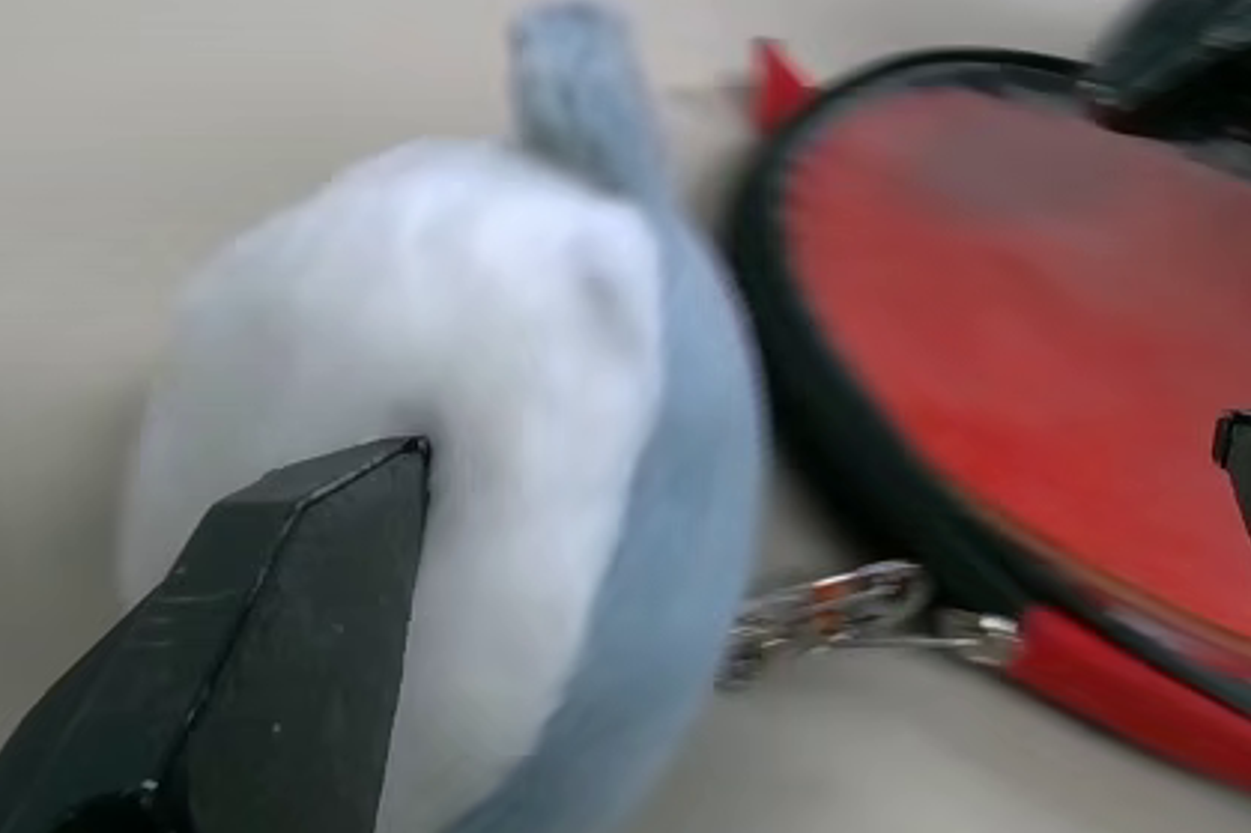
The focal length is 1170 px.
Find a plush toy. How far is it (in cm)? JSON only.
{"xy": [518, 303], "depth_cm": 10.2}
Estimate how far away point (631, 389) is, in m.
0.105
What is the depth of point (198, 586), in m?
0.070
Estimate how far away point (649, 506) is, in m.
0.116
